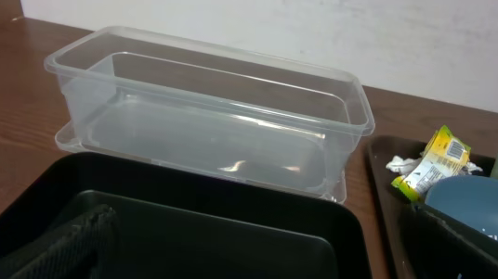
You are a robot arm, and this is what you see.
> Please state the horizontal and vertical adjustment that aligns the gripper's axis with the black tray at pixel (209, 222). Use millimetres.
The horizontal and vertical correction to target the black tray at pixel (209, 222) is 45 mm to the left and 144 mm down.
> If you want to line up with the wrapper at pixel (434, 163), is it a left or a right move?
To bring the tool in line with the wrapper at pixel (434, 163), nudge it right.
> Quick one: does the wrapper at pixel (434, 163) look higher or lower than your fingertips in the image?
In the image, the wrapper at pixel (434, 163) appears higher than the fingertips.
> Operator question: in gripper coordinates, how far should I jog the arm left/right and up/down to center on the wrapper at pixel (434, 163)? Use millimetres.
Aligning the claw with the wrapper at pixel (434, 163) in the gripper frame takes 205 mm to the right and 135 mm down.
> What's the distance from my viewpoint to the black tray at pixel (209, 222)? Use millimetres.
Measured from the camera, the black tray at pixel (209, 222) is 281 mm away.
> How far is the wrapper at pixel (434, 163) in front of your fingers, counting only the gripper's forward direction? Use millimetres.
Along the tool axis, the wrapper at pixel (434, 163) sits beyond the tool tip by 218 mm.
